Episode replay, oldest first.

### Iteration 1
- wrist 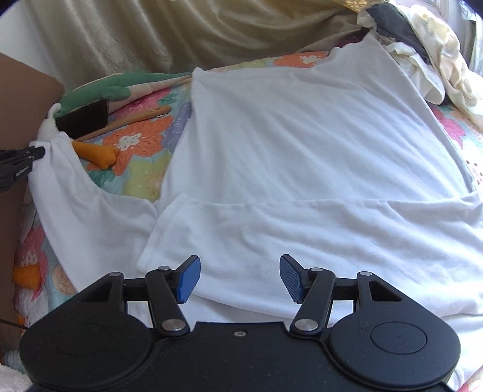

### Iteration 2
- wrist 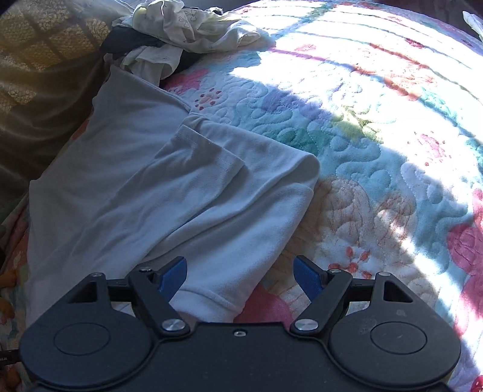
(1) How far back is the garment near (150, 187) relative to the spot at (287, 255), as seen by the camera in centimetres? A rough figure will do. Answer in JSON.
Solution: {"answer_cm": 8}
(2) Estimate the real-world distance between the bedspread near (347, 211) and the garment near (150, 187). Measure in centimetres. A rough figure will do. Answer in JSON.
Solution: {"answer_cm": 23}
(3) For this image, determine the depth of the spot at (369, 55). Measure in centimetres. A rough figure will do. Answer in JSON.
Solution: {"answer_cm": 27}
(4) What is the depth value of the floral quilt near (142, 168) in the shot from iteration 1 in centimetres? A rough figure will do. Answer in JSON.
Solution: {"answer_cm": 33}
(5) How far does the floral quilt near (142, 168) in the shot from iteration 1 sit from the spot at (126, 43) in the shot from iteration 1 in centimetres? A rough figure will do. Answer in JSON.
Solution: {"answer_cm": 66}
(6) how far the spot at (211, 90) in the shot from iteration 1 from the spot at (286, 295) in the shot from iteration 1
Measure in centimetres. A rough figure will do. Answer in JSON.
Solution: {"answer_cm": 41}
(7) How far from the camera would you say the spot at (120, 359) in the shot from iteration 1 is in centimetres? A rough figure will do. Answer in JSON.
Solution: {"answer_cm": 4}
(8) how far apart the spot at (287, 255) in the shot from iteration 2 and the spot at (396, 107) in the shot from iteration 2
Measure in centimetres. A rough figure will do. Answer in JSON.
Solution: {"answer_cm": 23}
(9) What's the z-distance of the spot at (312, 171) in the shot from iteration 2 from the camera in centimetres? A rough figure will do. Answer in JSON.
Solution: {"answer_cm": 20}
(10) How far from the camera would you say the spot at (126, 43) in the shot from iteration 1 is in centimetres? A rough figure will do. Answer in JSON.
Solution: {"answer_cm": 59}
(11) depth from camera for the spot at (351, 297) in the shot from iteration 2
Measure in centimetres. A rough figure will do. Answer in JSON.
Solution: {"answer_cm": 8}
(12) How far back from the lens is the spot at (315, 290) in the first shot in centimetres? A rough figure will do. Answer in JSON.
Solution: {"answer_cm": 8}
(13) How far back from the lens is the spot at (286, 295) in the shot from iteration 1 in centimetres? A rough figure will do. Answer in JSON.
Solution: {"answer_cm": 19}
